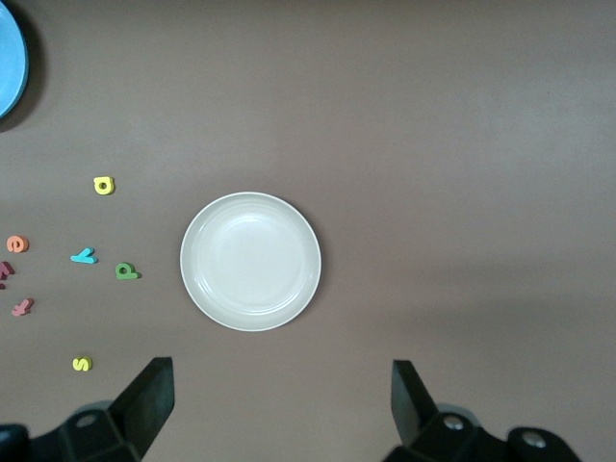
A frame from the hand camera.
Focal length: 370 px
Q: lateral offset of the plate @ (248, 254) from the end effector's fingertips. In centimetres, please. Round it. 7 cm to the left
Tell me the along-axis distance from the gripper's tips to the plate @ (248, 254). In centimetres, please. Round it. Approximately 38 cm
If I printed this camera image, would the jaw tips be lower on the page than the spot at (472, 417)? No
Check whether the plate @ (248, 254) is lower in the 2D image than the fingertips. No
